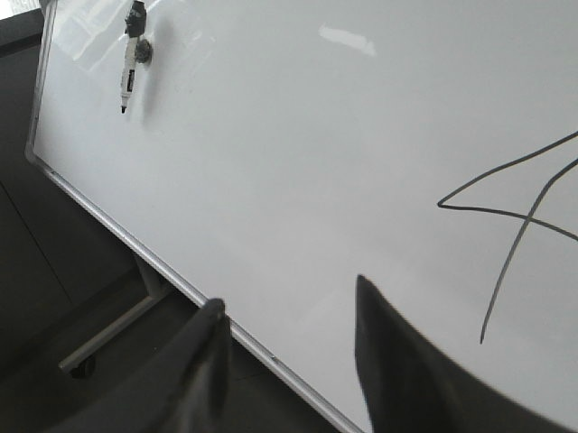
<question>Hey, is the glossy pale grey-white whiteboard located at 282,157 within 60 cm of your fingertips right now? Answer yes or no.</question>
<answer>Yes.</answer>
